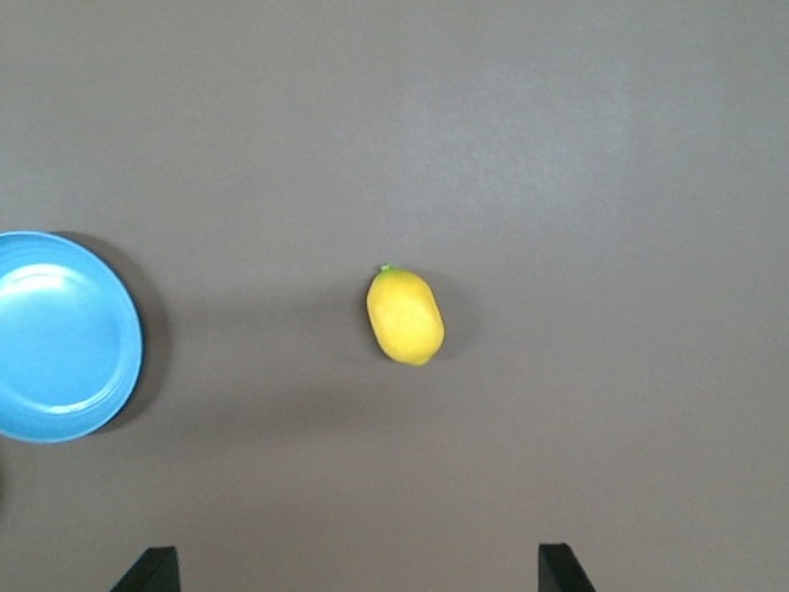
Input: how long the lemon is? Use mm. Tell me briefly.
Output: It's about 93 millimeters long.
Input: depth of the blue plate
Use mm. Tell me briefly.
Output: Roughly 578 millimeters from the viewpoint.
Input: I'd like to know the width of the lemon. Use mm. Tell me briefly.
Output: Just about 63 millimeters.
